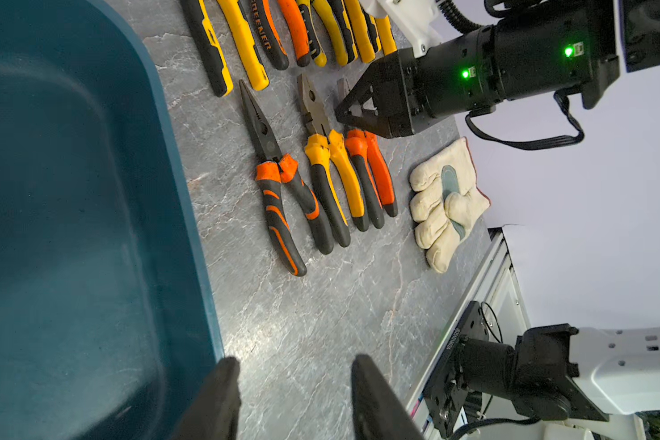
How far apart sideways are the gripper tips and the pliers at (278, 167), and in what direction? Round it. Don't use digits. -> one centimetre left
Robot self-check: advance 9 centimetres in gripper direction; still short of the pliers at (278, 167)? Reply YES or NO. -> YES
